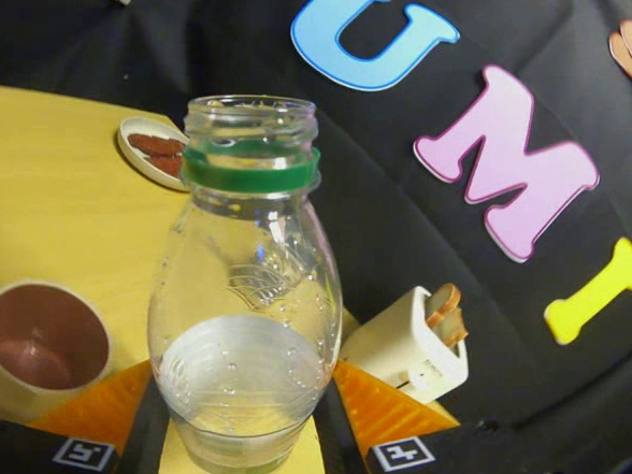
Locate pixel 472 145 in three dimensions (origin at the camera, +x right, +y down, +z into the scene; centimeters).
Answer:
(30.2, -18.8, 60.0)

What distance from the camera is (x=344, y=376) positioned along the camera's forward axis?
0.129 metres

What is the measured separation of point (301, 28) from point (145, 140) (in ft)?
1.447

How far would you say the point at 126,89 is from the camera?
79.3cm

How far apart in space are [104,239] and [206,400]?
1.108ft

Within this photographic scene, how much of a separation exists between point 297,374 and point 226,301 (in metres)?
0.036

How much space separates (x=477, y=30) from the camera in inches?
21.73

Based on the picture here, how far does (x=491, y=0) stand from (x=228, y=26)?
0.636 metres

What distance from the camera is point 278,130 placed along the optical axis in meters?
0.076

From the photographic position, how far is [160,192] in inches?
19.63

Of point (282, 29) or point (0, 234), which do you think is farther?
point (282, 29)

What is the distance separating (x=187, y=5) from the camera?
2.301 ft

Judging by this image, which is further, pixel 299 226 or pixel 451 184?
pixel 451 184

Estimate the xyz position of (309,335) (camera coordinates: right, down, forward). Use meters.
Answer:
(-0.001, 0.032, 0.097)

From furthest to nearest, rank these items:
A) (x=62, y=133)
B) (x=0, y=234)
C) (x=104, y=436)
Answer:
(x=62, y=133) > (x=0, y=234) > (x=104, y=436)

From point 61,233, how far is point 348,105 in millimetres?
567

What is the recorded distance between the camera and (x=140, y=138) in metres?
0.555

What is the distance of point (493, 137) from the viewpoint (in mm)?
587

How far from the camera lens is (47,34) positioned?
57.1 cm

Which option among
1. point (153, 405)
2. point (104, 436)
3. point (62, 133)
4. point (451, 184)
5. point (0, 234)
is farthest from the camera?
point (451, 184)

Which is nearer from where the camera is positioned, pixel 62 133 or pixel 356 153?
pixel 62 133

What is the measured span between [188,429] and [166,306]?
0.060 m

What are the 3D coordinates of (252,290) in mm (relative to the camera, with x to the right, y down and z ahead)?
(-16, 16, 87)
